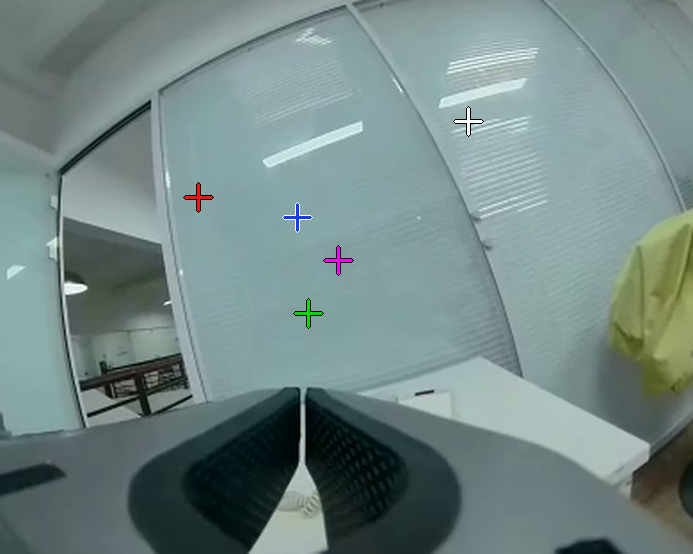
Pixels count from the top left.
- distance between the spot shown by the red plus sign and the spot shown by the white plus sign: 1080 millimetres.
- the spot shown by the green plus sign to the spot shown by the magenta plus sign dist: 201 millimetres.
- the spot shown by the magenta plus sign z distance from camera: 874 millimetres.
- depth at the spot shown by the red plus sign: 947 millimetres.
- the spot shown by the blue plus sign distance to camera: 898 millimetres.
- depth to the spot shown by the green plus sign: 869 millimetres.
